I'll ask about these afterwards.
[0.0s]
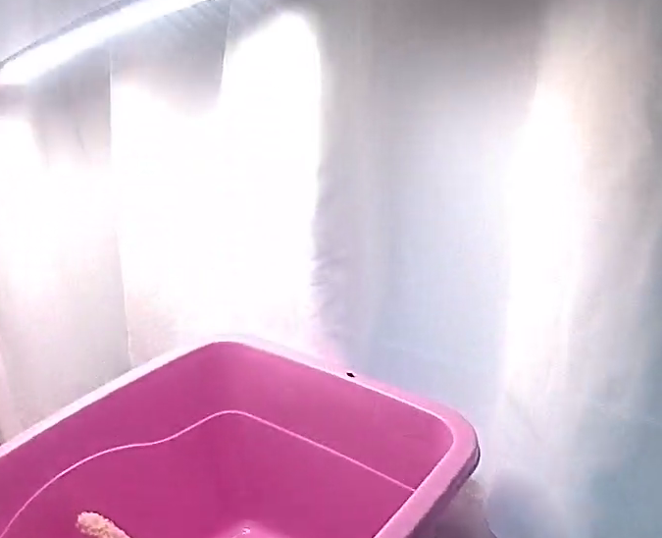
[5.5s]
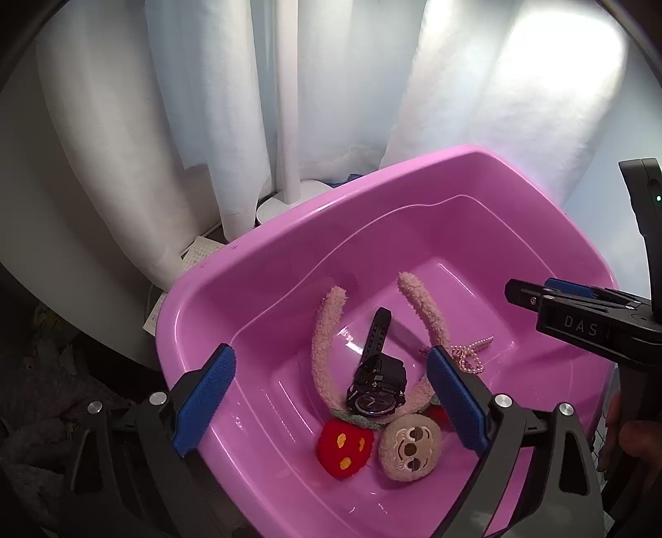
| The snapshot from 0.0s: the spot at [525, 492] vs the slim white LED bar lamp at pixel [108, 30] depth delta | 5.3 centimetres. |
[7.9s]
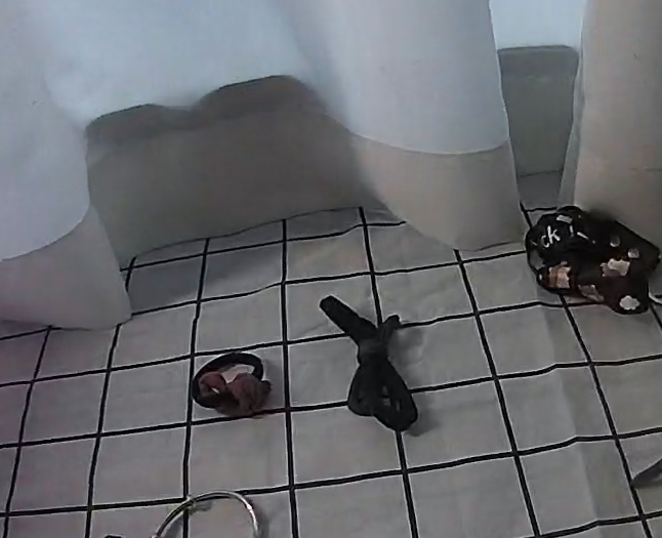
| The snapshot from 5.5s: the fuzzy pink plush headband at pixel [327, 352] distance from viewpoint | 23.0 centimetres. |
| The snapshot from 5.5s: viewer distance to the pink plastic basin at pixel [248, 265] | 14.3 centimetres. |
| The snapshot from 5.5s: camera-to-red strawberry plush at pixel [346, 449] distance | 20.6 centimetres. |
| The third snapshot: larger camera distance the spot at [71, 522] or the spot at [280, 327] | The spot at [280, 327]. |
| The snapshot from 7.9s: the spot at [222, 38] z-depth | 31.1 centimetres. |
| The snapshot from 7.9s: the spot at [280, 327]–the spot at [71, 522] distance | 14.0 centimetres. |
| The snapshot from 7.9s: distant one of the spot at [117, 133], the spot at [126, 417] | The spot at [117, 133]. |
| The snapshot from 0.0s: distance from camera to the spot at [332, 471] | 44.5 centimetres. |
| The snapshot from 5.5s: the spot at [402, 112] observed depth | 27.4 centimetres. |
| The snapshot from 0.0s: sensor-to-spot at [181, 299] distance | 56.5 centimetres. |
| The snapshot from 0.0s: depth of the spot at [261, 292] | 45.6 centimetres. |
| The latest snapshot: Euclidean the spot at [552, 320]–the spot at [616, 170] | 8.1 centimetres. |
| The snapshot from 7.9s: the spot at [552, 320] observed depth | 29.4 centimetres. |
